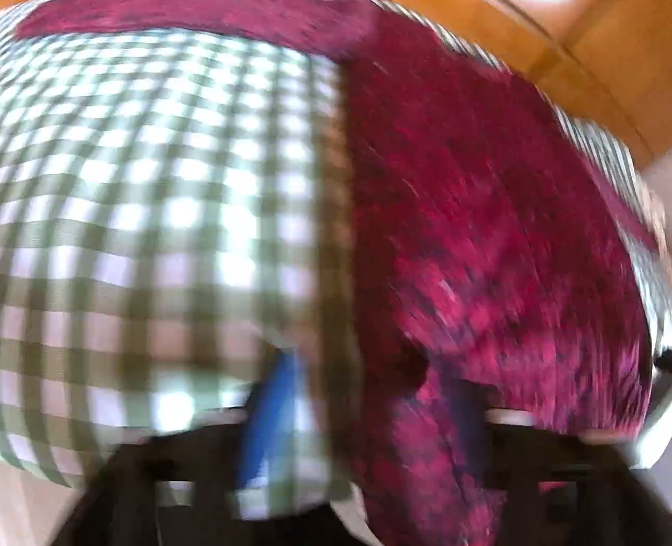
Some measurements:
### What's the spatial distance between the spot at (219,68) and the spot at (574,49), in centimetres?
73.7

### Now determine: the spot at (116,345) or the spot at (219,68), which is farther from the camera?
spot at (219,68)

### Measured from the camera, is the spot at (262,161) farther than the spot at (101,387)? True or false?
true

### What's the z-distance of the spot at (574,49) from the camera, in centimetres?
43.0

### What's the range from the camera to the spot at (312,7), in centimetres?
24.9

